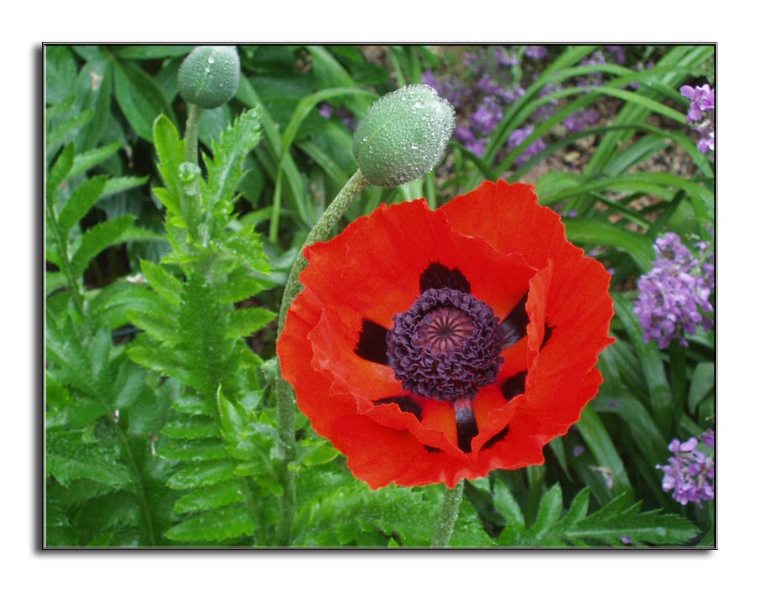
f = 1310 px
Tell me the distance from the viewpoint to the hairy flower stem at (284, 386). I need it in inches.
About 19.9 in from the camera.
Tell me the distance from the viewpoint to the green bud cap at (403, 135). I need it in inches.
About 17.7 in from the camera.
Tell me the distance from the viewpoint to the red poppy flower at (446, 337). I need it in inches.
About 19.5 in from the camera.
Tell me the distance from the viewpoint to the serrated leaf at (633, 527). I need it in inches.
About 25.3 in from the camera.
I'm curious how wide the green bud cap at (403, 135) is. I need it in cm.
That'd be about 3.0 cm.
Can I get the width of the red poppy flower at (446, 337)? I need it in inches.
I'd say 4.9 in.
